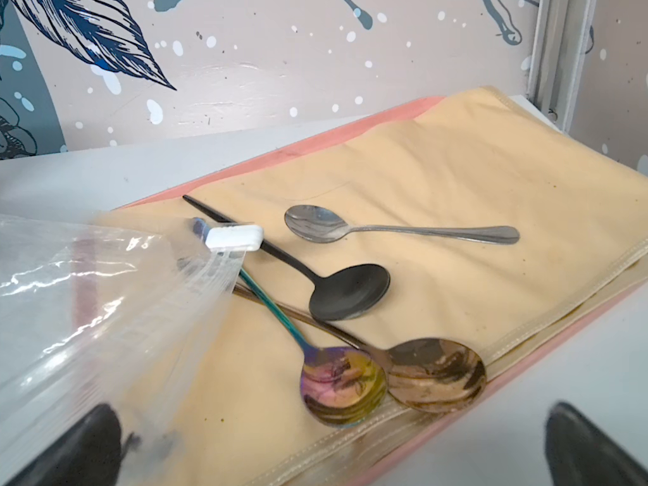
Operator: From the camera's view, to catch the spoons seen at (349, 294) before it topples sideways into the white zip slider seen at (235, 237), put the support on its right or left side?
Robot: left
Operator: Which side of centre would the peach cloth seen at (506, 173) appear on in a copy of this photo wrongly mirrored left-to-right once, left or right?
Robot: left
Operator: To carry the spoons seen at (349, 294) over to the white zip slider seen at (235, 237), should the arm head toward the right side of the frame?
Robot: no
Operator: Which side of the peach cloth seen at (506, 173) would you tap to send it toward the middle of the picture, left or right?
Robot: right
